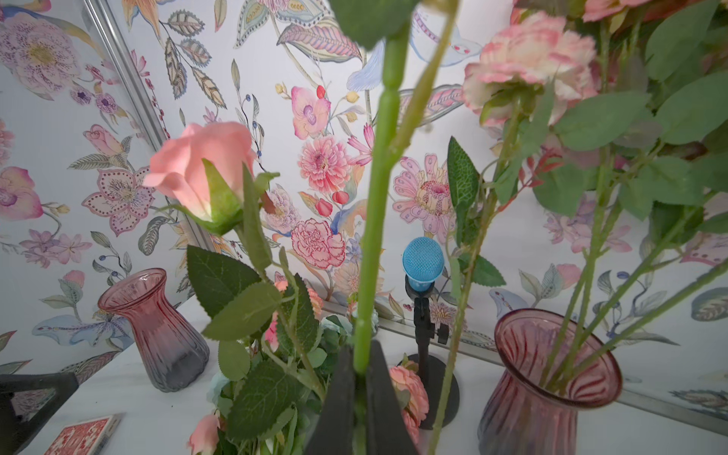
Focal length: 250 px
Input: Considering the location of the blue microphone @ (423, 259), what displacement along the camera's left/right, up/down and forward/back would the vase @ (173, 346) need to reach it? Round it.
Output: right 42 cm / up 18 cm / back 20 cm
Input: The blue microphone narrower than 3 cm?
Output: nope
